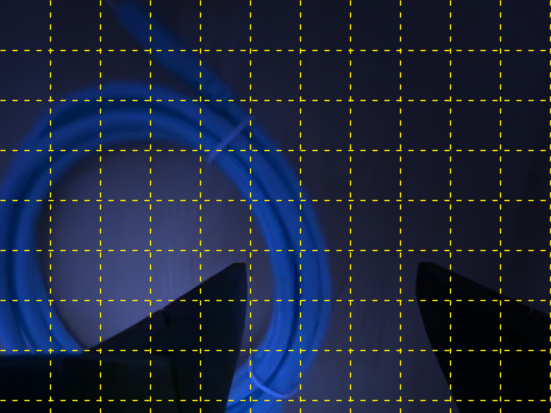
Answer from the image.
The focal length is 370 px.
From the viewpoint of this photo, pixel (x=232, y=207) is 0.145 m away.
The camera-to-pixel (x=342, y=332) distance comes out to 0.148 m.
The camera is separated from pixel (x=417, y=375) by 0.148 m.
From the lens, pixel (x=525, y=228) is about 0.139 m away.
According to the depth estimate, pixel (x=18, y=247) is 0.141 m from the camera.
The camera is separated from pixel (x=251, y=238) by 0.146 m.
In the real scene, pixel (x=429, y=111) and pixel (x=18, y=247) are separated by 0.160 m, point to point.
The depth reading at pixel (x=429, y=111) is 0.136 m.
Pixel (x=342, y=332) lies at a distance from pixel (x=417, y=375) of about 0.036 m.
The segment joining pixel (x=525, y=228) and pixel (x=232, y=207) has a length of 0.114 m.
